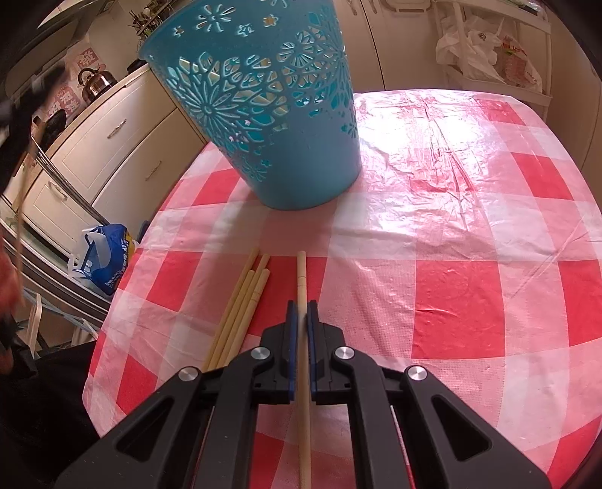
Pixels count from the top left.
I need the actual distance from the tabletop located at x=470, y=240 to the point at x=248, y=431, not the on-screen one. About 149 millimetres.
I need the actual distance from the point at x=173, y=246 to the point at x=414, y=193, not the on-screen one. About 226 millimetres.
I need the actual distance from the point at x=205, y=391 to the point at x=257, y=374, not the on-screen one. About 19 millimetres.
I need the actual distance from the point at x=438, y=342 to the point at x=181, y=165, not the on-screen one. About 1470 millimetres.
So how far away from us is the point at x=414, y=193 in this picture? Roughly 151 millimetres from the viewpoint.
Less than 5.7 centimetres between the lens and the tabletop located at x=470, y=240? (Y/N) N
